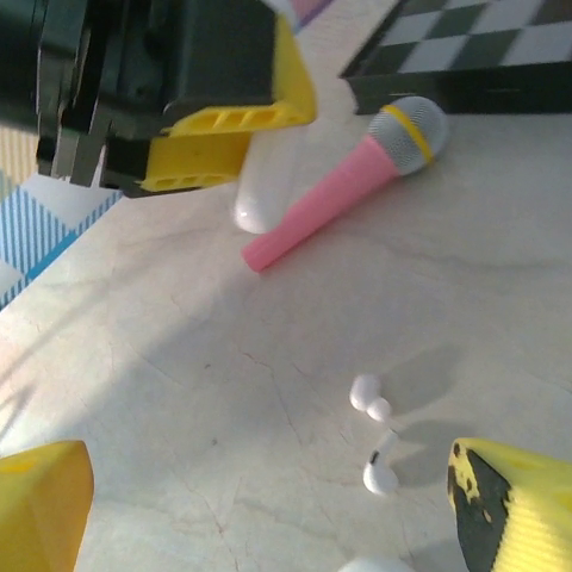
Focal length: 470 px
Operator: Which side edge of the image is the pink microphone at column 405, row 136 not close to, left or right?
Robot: Left.
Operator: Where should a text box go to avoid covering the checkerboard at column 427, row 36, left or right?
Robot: Left.
